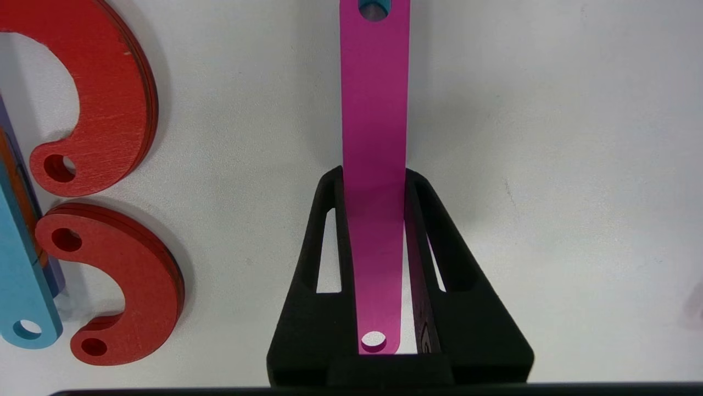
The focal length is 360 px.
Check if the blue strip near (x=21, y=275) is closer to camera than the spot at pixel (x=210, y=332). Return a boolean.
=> true
